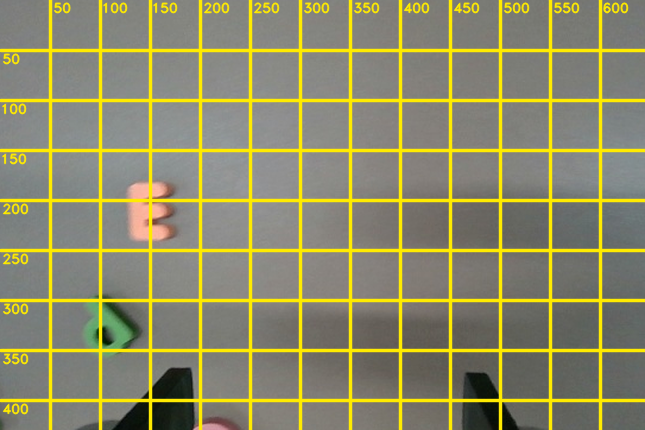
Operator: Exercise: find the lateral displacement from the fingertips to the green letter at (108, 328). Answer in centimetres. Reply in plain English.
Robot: The off-center distance of the green letter at (108, 328) from the gripper centerline is 13.4 cm left.
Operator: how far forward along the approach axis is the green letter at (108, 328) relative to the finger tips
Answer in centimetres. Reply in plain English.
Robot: Measured along the approach axis, the fingertips are short of the green letter at (108, 328) by 10.0 cm.
